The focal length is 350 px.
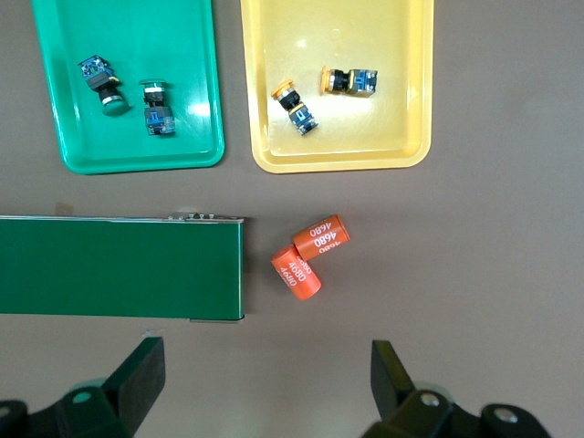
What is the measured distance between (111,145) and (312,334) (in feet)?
1.48

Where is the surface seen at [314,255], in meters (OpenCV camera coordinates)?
(0.031, 0.053, 0.545)

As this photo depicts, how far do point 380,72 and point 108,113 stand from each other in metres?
0.42

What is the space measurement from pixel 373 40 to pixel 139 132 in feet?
1.25

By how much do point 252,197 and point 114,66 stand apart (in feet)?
0.94

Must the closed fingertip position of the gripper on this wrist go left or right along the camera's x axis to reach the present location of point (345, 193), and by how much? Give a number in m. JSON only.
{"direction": "right", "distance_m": 0.091}

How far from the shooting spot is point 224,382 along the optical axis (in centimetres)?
63.0

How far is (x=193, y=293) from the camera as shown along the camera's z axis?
1.723 ft

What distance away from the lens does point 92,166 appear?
545 millimetres

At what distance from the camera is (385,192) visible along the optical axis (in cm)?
55.7

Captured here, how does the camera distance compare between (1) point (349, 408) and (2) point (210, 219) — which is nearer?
(2) point (210, 219)

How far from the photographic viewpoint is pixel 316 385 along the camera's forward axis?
627 mm

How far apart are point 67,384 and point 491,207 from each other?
79.8cm

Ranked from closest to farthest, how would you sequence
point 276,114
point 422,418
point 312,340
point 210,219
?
point 422,418 < point 210,219 < point 276,114 < point 312,340

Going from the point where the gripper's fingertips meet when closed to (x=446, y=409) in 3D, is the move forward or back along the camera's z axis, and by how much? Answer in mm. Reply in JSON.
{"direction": "back", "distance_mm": 63}

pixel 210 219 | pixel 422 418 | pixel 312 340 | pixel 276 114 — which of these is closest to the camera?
pixel 422 418

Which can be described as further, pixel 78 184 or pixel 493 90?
pixel 78 184

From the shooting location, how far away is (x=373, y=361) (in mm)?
141

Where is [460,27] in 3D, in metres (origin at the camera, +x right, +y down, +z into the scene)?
(0.241, -0.280, 0.508)

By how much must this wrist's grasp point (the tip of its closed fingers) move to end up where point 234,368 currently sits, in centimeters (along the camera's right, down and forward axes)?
(-9.6, 20.2, 46.0)

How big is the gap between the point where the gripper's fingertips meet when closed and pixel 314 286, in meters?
0.38

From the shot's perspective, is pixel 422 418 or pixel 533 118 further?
pixel 533 118

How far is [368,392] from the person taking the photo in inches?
24.70

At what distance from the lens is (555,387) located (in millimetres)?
617

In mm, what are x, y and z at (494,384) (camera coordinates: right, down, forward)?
(354, 291, 619)

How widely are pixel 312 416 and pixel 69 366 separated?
44.9 centimetres

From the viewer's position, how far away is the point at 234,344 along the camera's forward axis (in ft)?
2.02
